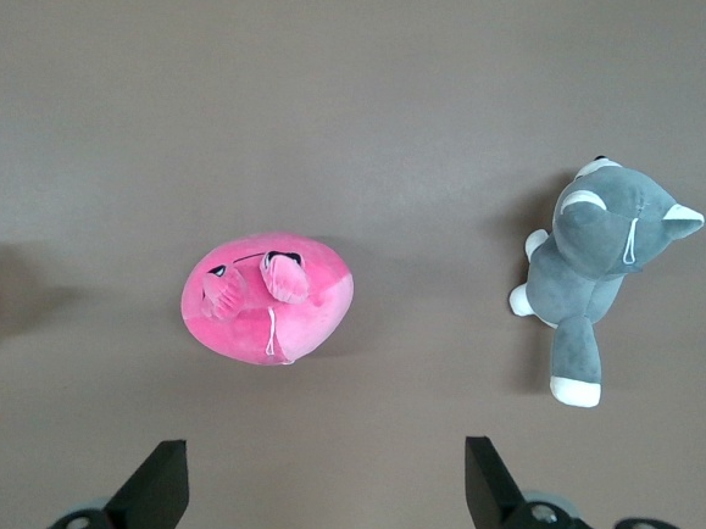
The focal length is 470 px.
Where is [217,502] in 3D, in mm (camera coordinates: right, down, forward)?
(-183, 322, 628)

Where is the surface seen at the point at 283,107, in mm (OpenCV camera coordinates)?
(-86, -195, 591)

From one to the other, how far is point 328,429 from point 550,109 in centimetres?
50.3

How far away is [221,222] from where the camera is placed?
0.600 m

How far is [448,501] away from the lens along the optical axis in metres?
0.630

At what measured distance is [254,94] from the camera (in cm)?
59.0

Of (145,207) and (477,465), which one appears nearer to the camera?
(477,465)

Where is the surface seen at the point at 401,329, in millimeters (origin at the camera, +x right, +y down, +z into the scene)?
(64, 85, 613)

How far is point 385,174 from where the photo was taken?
0.598 m

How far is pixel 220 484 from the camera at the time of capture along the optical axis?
626 mm

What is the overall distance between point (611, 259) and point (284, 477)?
0.483m

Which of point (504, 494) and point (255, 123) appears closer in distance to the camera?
point (504, 494)

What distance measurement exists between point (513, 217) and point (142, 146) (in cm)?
47.8

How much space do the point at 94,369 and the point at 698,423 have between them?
80.8 centimetres

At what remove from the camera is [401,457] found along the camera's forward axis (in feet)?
2.051

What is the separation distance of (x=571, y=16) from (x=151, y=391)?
71.7cm

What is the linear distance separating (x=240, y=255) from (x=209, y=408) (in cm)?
26.0

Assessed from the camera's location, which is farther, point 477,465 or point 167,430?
point 167,430

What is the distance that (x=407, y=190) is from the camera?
0.600 metres

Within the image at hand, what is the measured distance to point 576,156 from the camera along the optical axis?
59.8 cm

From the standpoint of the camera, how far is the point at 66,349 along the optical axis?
611 millimetres
